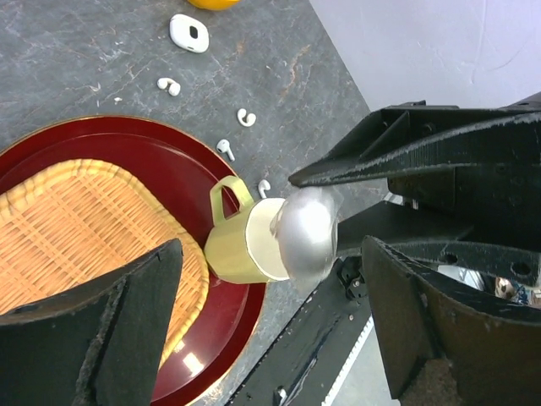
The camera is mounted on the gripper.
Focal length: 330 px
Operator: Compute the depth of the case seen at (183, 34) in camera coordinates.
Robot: About 43.4 centimetres
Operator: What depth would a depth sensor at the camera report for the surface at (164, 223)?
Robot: About 35.0 centimetres
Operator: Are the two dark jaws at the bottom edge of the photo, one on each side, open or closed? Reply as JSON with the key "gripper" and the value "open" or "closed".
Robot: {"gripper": "open"}
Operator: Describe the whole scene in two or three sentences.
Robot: A mottled grey surface holds a round dark red tray with a woven basket-like item on it, a pale yellow mug lying on its side, and some small white earbuds near a white case. Black gripper parts come in from the right, with a shiny silvery rounded piece by the mouth of the mug. Two dark jaws frame the bottom of the view, and part of an orange-yellow object shows at the top edge.
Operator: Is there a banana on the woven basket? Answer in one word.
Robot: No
